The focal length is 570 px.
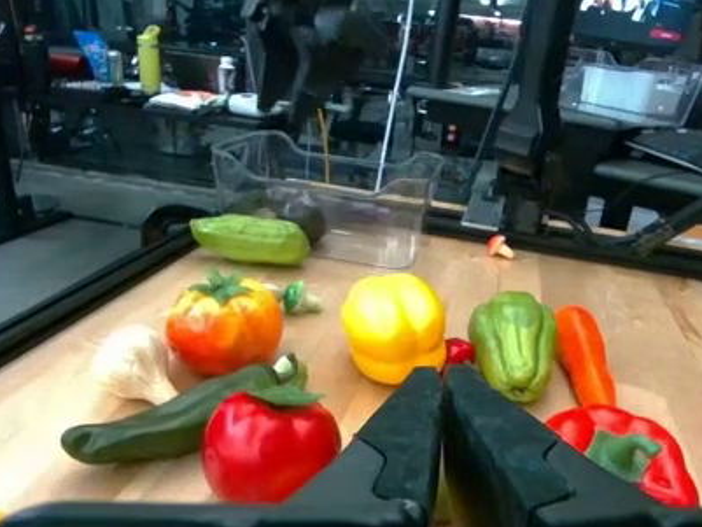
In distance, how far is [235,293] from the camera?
1.356 feet

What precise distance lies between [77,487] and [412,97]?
109.3 centimetres

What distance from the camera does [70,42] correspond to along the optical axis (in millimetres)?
2470

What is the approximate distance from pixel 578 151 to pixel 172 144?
3163mm

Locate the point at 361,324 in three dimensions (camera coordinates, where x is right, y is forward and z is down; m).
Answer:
(0.008, 0.411, 0.045)

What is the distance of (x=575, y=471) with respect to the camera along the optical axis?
6.2 centimetres

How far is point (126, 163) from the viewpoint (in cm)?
378.6

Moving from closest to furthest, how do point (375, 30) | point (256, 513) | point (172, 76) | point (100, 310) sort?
1. point (256, 513)
2. point (375, 30)
3. point (100, 310)
4. point (172, 76)

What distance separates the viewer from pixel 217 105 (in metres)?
2.040

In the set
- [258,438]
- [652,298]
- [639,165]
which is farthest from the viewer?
[639,165]

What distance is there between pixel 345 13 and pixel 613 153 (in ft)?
2.747

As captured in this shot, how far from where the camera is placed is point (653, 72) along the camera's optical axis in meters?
1.163

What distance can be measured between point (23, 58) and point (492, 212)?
78.67 inches

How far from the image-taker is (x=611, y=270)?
698 millimetres

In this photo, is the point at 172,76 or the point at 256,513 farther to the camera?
the point at 172,76

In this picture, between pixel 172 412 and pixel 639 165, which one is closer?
pixel 172 412

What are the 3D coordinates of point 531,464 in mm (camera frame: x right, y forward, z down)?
(21, 63, 23)

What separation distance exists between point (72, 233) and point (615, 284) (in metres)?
2.988

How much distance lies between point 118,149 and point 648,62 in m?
3.325

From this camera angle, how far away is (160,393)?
14.81 inches

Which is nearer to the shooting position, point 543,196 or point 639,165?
point 543,196

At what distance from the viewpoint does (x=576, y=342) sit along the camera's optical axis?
44.3cm

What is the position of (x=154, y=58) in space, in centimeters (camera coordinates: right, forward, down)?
(-75.0, 227.2, -78.7)
